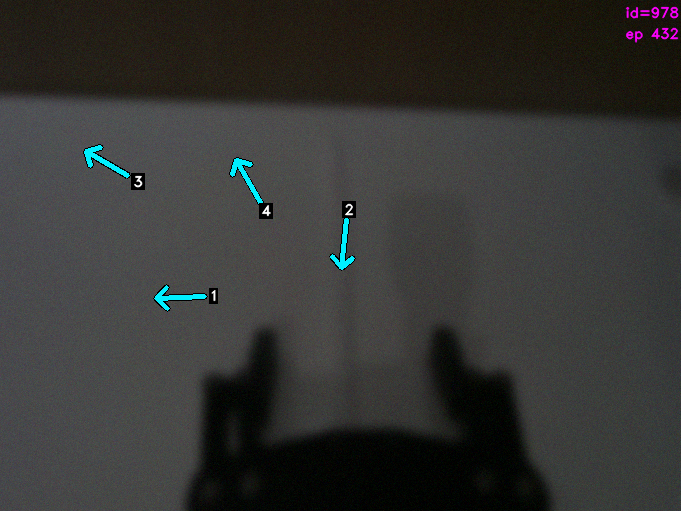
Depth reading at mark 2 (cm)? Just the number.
22.4

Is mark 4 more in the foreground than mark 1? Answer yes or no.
no

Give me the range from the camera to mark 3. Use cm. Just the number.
25.8

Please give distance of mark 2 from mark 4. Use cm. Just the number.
11.1

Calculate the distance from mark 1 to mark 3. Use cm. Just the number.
12.8

